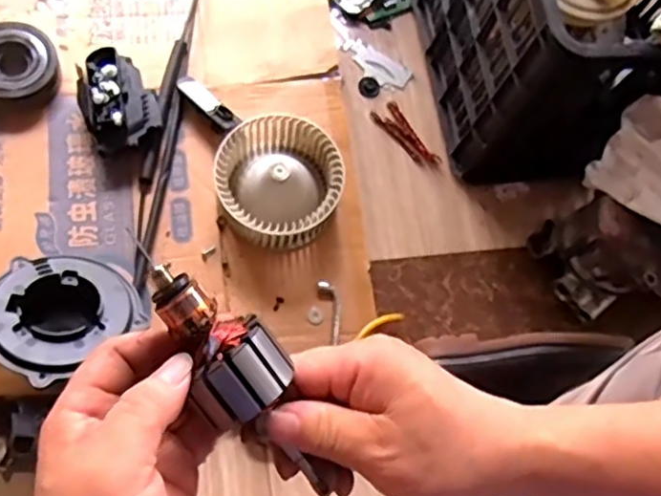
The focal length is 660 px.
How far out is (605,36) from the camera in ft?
2.819

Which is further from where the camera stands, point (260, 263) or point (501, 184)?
point (501, 184)

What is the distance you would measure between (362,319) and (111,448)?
0.547 m

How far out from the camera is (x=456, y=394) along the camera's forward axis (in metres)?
0.302

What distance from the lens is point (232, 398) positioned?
28.0cm

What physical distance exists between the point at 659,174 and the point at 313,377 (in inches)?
20.19

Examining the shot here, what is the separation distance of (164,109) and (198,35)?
0.128 metres

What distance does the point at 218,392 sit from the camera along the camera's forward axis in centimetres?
27.9

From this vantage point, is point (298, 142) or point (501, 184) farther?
point (501, 184)

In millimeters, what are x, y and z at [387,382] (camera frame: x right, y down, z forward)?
(25, 60, 296)

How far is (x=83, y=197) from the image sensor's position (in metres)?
0.773

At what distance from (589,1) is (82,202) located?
0.592m

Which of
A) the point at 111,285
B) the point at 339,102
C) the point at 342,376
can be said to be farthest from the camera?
the point at 339,102

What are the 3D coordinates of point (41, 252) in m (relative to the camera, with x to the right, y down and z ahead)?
(-0.329, 0.005, 0.732)

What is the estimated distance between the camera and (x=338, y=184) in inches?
29.49

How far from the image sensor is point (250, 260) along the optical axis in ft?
2.546

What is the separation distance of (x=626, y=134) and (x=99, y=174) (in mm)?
586

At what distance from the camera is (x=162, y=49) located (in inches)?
33.50

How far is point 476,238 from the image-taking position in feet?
2.821

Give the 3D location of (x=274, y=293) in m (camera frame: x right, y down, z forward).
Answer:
(-0.066, 0.054, 0.768)

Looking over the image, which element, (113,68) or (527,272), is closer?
(113,68)

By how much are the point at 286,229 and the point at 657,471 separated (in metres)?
0.494

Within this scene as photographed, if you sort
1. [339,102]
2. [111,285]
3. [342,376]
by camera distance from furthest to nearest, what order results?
1. [339,102]
2. [111,285]
3. [342,376]
